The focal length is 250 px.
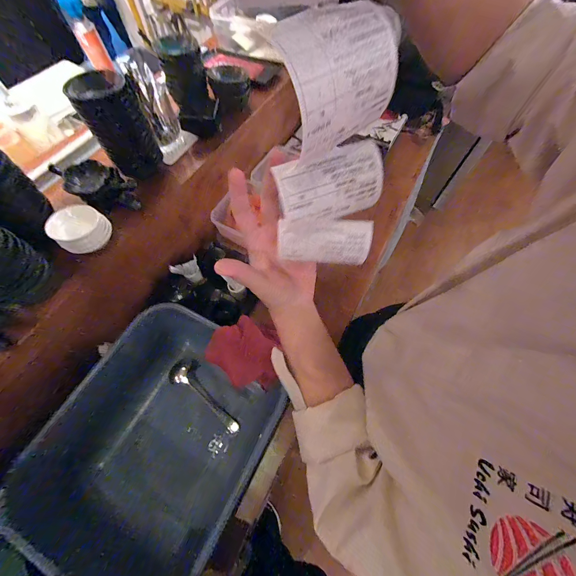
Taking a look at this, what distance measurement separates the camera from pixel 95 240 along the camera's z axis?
408 mm

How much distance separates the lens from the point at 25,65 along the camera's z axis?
104.7 cm

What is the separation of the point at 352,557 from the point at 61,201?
0.725 meters

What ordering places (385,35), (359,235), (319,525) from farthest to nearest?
1. (319,525)
2. (359,235)
3. (385,35)

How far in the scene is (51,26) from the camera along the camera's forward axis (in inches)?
40.23

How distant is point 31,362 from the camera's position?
0.408 meters

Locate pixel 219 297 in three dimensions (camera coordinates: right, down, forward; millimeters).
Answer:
(-165, 22, 610)

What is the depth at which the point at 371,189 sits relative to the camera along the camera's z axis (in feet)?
0.606

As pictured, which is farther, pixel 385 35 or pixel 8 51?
pixel 8 51

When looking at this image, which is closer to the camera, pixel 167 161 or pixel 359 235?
pixel 359 235

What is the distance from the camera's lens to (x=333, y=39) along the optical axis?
0.118 m

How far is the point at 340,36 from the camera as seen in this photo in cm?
12.0

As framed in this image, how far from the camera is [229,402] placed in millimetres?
543

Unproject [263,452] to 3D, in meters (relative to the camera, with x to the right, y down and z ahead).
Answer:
(-0.052, 0.347, 0.535)

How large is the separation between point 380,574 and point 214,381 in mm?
423

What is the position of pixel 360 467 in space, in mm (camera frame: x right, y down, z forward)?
(72, 179, 253)

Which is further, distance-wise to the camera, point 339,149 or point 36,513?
point 36,513

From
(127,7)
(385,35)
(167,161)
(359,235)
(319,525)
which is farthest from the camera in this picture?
(127,7)

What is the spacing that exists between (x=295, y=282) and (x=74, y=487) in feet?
1.614

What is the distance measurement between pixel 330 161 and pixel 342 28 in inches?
2.45

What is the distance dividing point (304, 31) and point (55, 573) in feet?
1.986

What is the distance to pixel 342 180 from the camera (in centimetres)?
17.3

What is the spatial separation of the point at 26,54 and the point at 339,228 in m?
1.642
